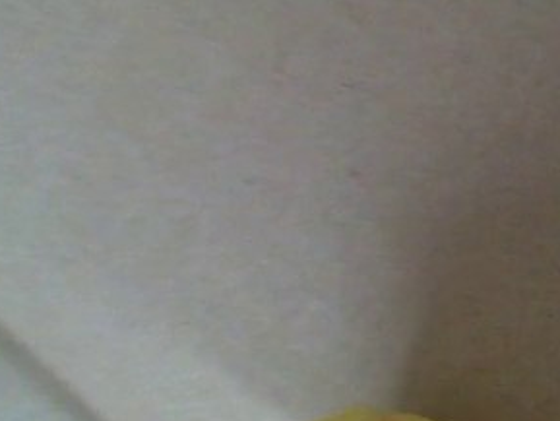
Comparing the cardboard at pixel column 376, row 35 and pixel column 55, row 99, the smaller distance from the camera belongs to the cardboard at pixel column 376, row 35.
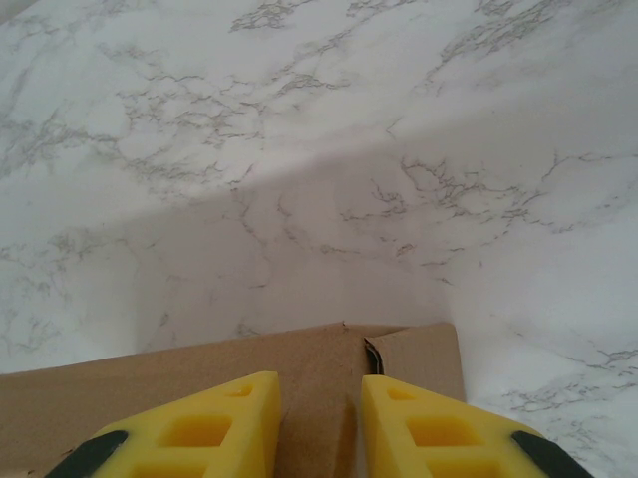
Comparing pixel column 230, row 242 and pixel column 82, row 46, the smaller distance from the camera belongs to pixel column 230, row 242.
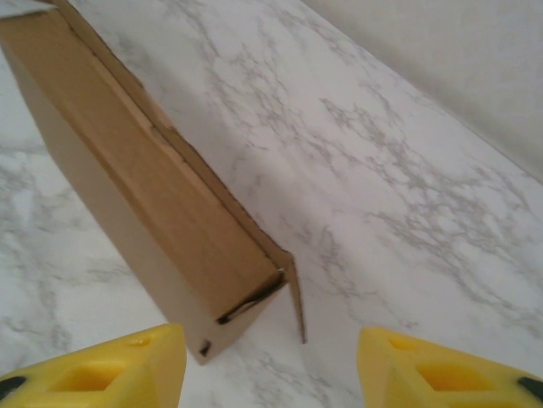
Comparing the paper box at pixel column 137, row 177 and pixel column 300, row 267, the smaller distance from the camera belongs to the paper box at pixel column 137, row 177.
